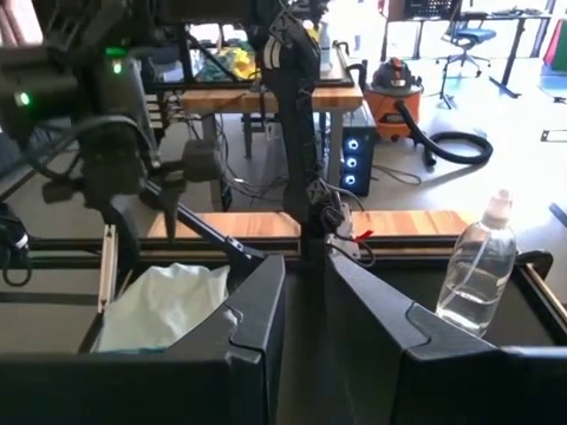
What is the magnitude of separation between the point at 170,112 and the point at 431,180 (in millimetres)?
1829

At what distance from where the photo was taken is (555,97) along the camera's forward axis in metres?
4.005

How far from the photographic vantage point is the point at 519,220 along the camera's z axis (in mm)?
2295

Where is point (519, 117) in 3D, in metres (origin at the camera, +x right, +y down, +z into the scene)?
(2.231, -0.902, 3.655)

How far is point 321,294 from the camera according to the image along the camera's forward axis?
685mm

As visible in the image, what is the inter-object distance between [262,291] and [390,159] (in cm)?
303.8

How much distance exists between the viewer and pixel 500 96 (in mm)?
4199

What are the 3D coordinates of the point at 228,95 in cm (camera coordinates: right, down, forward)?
(-24.3, -51.7, 168.8)

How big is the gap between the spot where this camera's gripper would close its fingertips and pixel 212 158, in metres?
0.307

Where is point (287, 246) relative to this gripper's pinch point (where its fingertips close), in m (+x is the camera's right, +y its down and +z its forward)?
(-0.001, 0.049, 0.665)

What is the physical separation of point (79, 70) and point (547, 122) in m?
4.185

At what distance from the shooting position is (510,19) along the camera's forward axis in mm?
4009

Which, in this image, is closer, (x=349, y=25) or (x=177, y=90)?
(x=177, y=90)

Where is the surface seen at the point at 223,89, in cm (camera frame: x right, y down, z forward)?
(-27.4, -56.4, 175.1)

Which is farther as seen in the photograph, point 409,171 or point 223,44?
point 409,171

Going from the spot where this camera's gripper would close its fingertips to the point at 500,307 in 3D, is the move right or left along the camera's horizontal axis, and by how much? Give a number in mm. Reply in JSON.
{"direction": "right", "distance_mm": 355}

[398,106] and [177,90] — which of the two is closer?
[177,90]

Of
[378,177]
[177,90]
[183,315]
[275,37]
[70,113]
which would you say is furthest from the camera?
[378,177]

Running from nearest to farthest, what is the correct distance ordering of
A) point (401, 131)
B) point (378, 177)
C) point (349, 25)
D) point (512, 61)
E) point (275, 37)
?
point (275, 37), point (378, 177), point (401, 131), point (349, 25), point (512, 61)

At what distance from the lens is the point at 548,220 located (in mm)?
2288

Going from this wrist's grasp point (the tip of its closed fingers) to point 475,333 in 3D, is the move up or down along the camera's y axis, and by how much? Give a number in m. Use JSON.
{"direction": "down", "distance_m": 0.167}

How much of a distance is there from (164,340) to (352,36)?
3.886 metres

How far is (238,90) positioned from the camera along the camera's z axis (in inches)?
67.81

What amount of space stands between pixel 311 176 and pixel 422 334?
1.873ft

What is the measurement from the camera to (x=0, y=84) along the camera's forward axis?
0.986ft

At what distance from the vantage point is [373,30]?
3.830 m

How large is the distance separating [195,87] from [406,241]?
1351 mm
